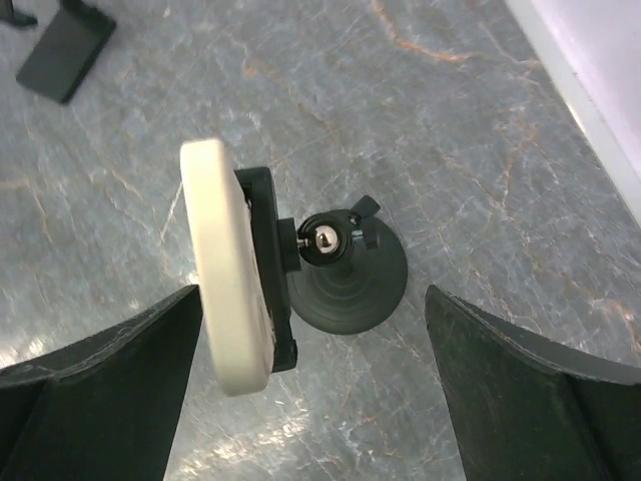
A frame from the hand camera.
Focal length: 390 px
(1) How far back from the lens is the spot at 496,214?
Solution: 35.3cm, roughly.
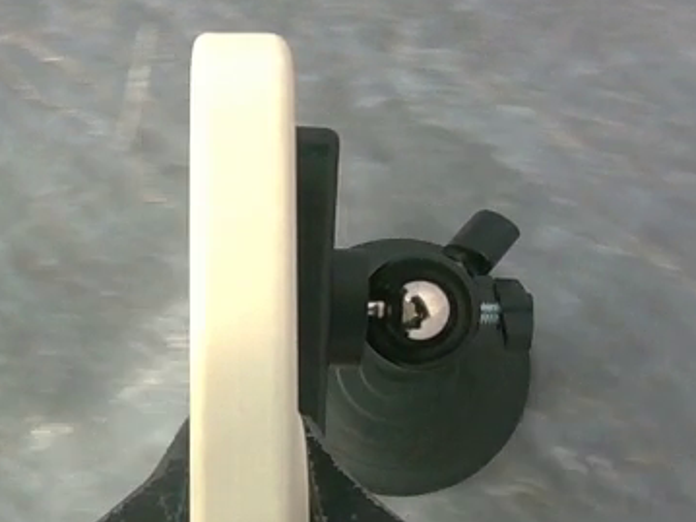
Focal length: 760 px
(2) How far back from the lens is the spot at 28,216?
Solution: 38.6cm, roughly.
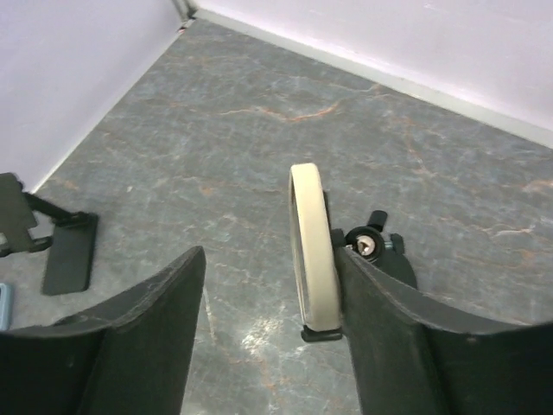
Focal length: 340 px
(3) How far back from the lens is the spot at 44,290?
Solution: 46.0cm, roughly.
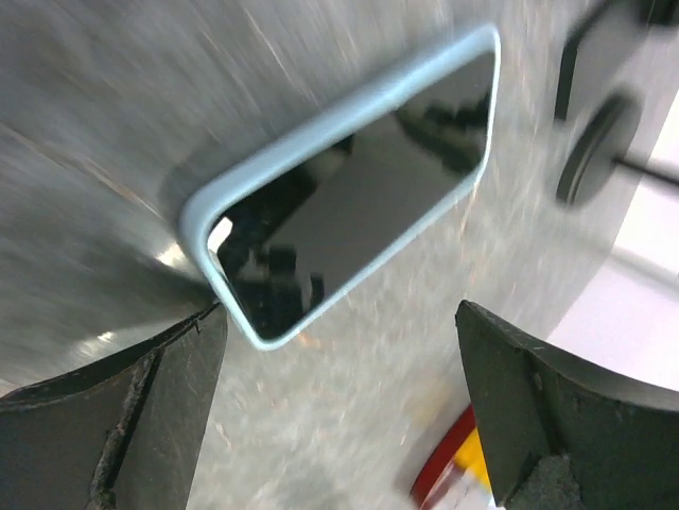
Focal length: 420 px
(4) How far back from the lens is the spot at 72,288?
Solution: 11.1cm, roughly.
